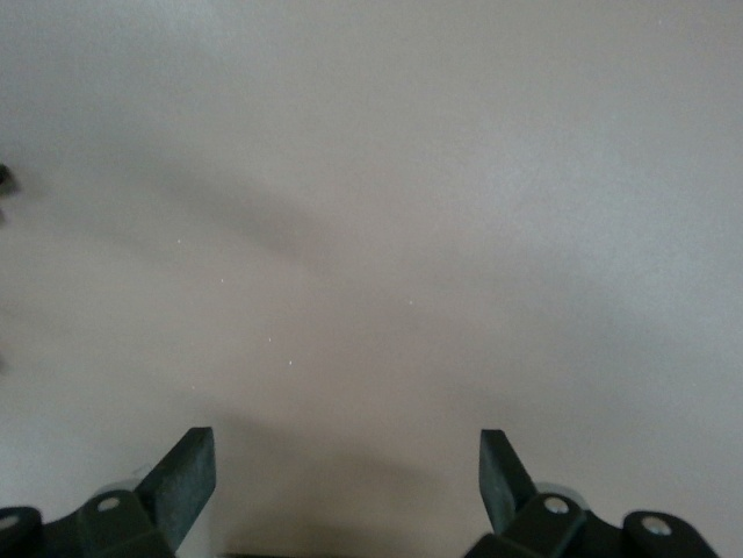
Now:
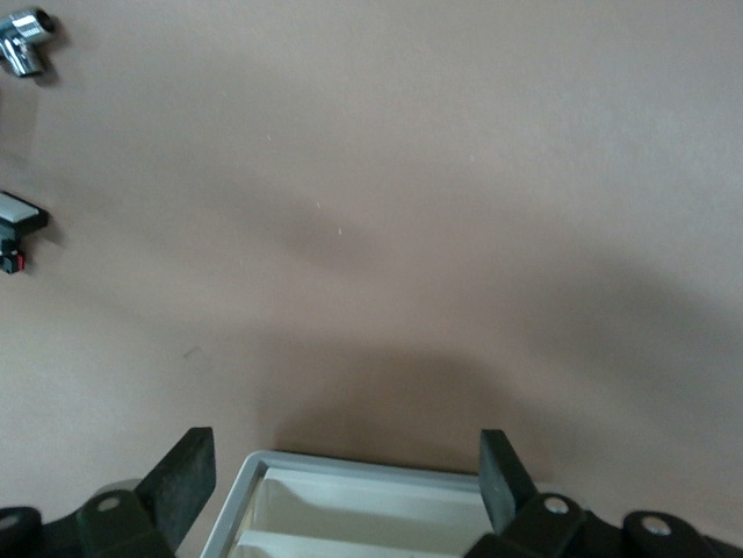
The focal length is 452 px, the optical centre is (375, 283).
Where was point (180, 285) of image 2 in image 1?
[131, 410]
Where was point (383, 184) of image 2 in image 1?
[331, 324]
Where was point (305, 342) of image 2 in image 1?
[257, 458]
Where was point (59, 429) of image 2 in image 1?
out of view
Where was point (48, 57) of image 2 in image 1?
out of view
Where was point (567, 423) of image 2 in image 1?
hidden
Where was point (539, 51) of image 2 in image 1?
[468, 220]
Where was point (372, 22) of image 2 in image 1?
[320, 189]
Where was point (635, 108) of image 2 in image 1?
[548, 267]
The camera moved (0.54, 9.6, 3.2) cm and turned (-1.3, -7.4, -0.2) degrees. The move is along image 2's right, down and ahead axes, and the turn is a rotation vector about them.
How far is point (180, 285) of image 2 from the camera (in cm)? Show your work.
In image 1: (131, 410)
Lens distortion: small
Corrected for the turn = (131, 410) rotated by (1.3, 7.4, 0.2) degrees = (203, 391)
Shift in y = 391 − 285 = 106 px
Pixels from centre = 391 − 283 = 108 px
Depth = (focal length × move down − pixels from centre × move ahead) / shift = (452 × 9.6 − 108 × 3.2) / 106 = (4339.2 − 345.6) / 106 = 3993.6 / 106 = 37.7 cm
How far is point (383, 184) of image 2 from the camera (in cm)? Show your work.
In image 1: (331, 324)
Lens distortion: small
Corrected for the turn = (331, 324) rotated by (1.3, 7.4, 0.2) degrees = (389, 313)
Shift in y = 313 − 184 = 129 px
Pixels from centre = 313 − 283 = 30 px
Depth = (focal length × move down − pixels from centre × move ahead) / shift = (452 × 9.6 − 30 × 3.2) / 129 = (4339.2 − 96) / 129 = 4243.2 / 129 = 32.9 cm
